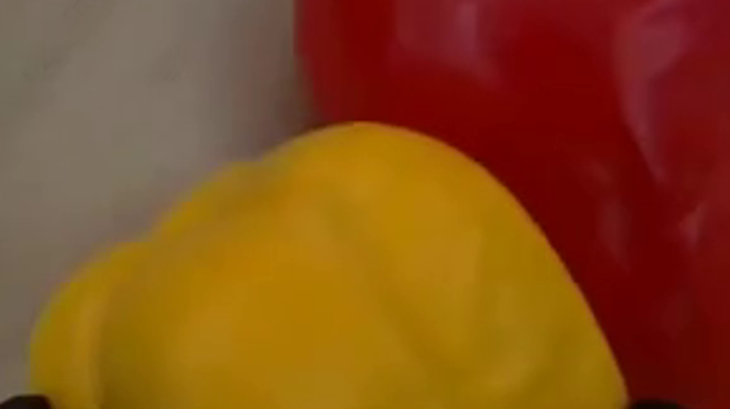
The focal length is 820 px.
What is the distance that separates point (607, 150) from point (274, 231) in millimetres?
51

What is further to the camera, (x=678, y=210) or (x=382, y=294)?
(x=678, y=210)

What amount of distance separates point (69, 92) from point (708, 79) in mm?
93

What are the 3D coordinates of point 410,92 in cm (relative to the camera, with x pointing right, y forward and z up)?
(0.6, 12.0, 1.6)

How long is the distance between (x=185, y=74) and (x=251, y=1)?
0.017 metres

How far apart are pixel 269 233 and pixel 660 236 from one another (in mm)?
59

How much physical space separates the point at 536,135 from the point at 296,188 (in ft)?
0.129

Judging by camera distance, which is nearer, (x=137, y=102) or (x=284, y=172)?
(x=284, y=172)

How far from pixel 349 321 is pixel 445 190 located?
0.067 ft

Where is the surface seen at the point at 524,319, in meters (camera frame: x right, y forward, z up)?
(0.019, 0.098, -0.014)

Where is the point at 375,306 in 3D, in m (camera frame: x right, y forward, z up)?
(0.001, 0.091, -0.011)

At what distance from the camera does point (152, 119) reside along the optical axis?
129 millimetres

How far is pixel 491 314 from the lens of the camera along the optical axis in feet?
0.314

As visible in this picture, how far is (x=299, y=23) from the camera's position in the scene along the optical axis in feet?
0.440

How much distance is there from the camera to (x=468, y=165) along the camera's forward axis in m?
0.104

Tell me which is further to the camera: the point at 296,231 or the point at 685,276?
the point at 685,276

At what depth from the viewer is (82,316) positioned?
0.100 meters

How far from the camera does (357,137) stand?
4.01 inches

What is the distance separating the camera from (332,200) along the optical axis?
95 mm

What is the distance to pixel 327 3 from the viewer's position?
0.127m

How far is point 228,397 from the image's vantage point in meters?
0.085
